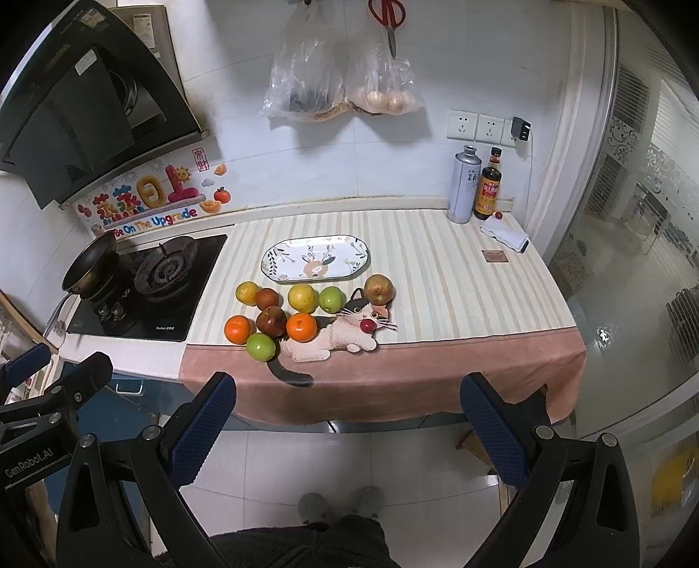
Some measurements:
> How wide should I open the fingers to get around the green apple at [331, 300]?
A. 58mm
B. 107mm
A
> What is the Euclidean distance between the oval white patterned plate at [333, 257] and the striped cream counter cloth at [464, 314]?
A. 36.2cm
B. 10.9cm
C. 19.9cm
A
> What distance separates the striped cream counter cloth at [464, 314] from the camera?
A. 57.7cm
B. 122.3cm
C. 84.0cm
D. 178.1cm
A
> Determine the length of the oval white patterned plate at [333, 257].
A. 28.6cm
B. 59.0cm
A
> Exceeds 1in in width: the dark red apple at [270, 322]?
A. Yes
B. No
A
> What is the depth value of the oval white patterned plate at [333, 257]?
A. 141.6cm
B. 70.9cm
B
